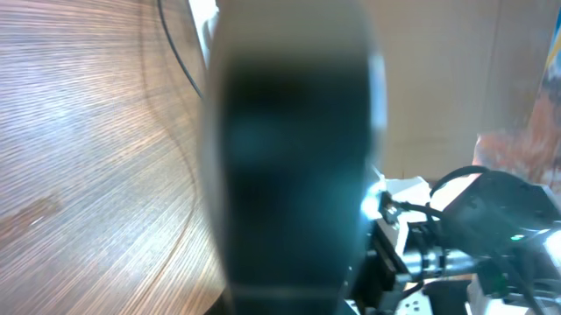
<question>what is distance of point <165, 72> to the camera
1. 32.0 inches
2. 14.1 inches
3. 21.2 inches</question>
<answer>2</answer>
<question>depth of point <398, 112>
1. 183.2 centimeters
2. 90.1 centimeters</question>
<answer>2</answer>
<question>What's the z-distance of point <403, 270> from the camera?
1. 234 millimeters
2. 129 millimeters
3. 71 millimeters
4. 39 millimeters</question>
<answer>1</answer>
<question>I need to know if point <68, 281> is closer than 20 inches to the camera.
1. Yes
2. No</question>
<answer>1</answer>
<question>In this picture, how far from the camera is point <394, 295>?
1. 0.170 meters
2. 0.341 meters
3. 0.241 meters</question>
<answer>3</answer>
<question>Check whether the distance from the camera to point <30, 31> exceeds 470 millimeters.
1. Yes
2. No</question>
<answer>2</answer>
